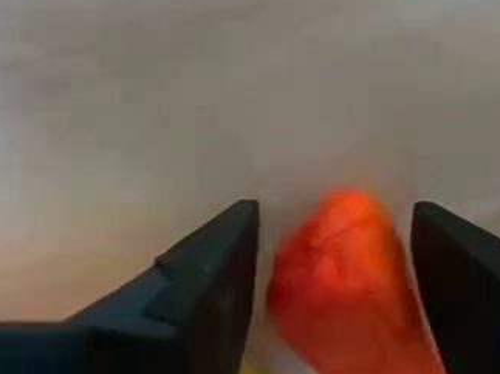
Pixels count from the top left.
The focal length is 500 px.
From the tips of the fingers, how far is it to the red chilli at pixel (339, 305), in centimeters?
1.8
